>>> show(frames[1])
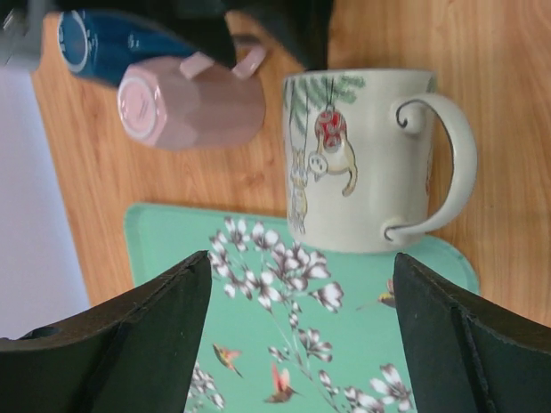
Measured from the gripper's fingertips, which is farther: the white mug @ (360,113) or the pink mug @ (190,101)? pink mug
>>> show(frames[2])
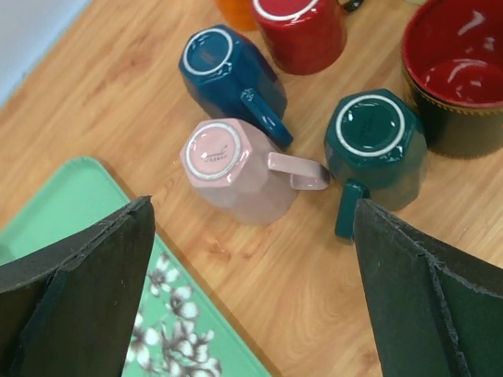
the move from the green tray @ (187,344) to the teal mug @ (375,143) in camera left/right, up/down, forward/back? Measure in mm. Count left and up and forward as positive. [-148, 189, -106]
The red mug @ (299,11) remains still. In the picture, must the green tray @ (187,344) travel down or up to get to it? up
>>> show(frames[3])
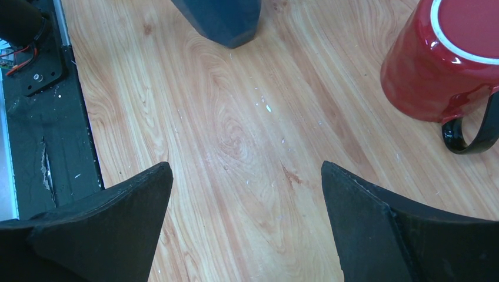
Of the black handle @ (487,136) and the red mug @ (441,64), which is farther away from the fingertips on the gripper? black handle
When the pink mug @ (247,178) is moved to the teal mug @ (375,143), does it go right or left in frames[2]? right
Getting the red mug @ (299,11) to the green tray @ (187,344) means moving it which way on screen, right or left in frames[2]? left
